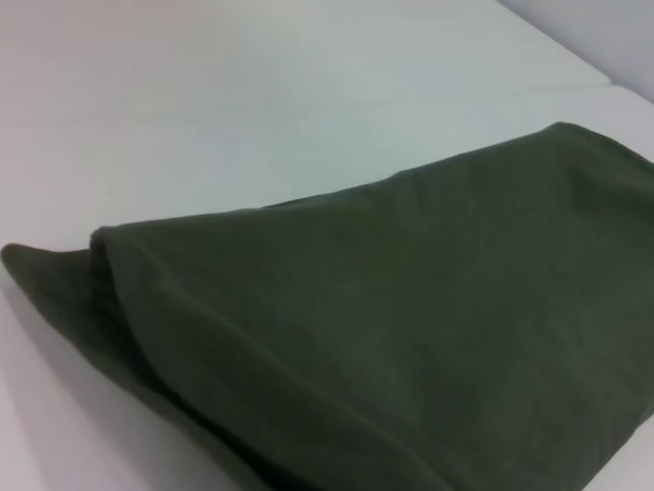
the shirt near 409,306 observed depth:
33 cm.
farther from camera (the spot at pixel 404,184 vs the spot at pixel 376,23):
The spot at pixel 376,23.
depth reading for the spot at pixel 561,115:
69 cm.
the spot at pixel 571,100 distance from lens:
74 cm.
the spot at pixel 612,97 depth:
80 cm.
